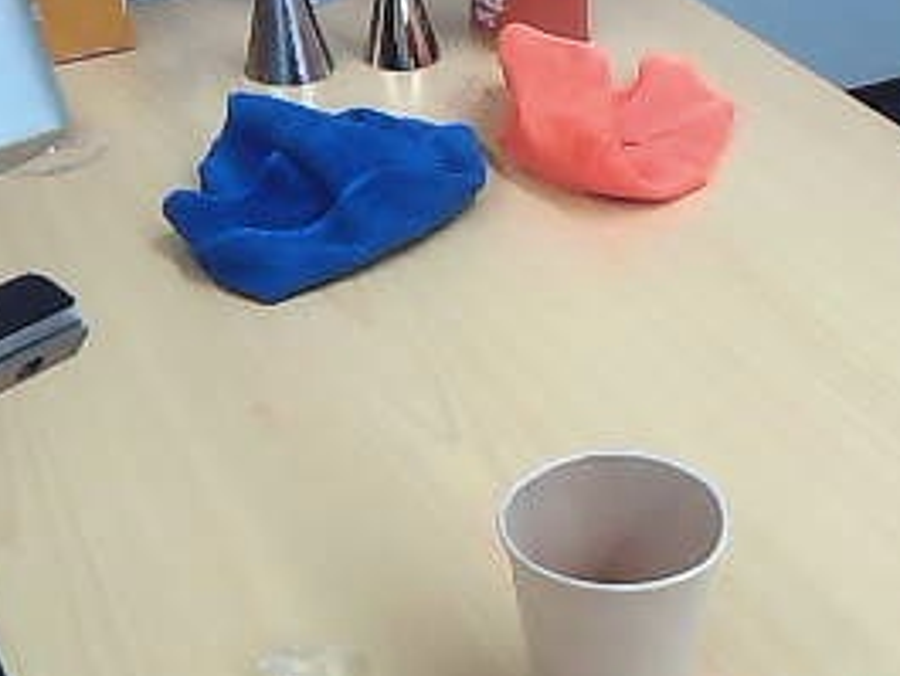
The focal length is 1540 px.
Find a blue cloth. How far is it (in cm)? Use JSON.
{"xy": [307, 195], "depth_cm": 84.9}
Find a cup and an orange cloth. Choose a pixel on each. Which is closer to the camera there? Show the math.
Cup: pixel (609, 535), depth ≈ 55.0 cm
Orange cloth: pixel (646, 144), depth ≈ 89.2 cm
Comparison: 55.0 < 89.2
Closer: cup
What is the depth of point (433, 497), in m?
0.67
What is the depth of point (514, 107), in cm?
91.3
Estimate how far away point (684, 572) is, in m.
0.54
